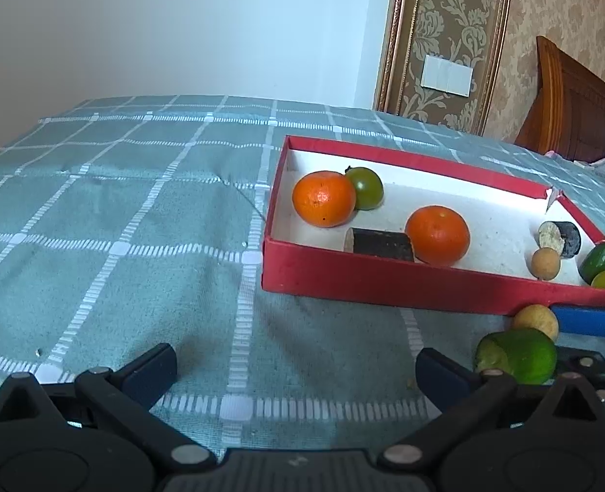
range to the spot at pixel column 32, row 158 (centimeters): 32.9
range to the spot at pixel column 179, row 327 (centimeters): 16.9
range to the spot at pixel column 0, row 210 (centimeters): 23.4
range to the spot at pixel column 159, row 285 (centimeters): 19.2
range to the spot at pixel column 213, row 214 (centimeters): 26.2
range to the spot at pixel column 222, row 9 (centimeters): 70.2
